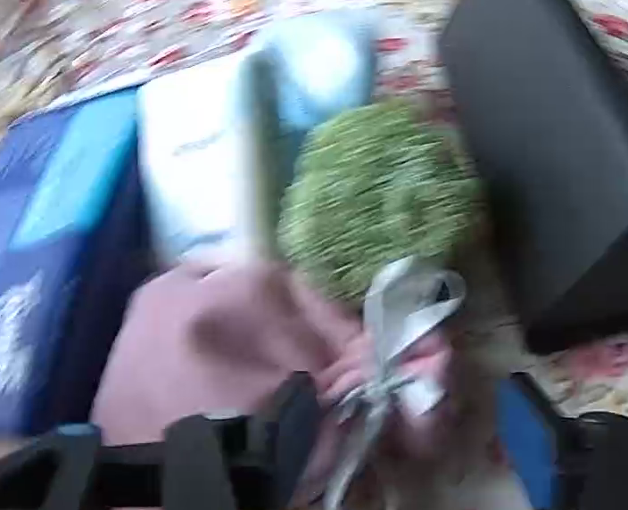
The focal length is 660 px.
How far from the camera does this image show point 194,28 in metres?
0.391

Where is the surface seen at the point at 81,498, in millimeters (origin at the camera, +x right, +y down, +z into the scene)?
(-29, 30, 75)

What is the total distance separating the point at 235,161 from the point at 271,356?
0.068 meters

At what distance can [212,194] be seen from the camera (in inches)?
8.43

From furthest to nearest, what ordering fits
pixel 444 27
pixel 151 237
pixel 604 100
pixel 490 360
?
1. pixel 444 27
2. pixel 151 237
3. pixel 490 360
4. pixel 604 100

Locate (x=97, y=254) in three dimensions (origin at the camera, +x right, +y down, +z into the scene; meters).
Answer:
(-0.071, 0.000, 0.210)

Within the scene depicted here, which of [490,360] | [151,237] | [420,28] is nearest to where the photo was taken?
[490,360]

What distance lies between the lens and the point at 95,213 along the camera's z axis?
216 mm

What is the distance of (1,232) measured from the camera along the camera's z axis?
228mm

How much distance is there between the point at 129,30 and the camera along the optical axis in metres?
0.422

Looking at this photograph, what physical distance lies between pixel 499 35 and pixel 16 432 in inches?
8.24

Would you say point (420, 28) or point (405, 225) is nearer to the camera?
point (405, 225)

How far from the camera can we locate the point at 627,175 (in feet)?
0.505

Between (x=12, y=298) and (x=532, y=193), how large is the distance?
169 mm

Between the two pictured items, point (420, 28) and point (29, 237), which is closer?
point (29, 237)

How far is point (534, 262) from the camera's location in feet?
0.616

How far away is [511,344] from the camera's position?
199 millimetres

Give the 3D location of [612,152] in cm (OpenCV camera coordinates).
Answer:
(7.8, -2.7, 16.1)

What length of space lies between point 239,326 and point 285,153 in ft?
0.220

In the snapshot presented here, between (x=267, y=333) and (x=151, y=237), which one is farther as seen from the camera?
(x=151, y=237)

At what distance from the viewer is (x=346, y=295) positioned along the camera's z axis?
0.195m

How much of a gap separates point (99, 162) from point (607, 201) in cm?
17.1

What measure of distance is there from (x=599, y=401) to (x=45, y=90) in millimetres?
336
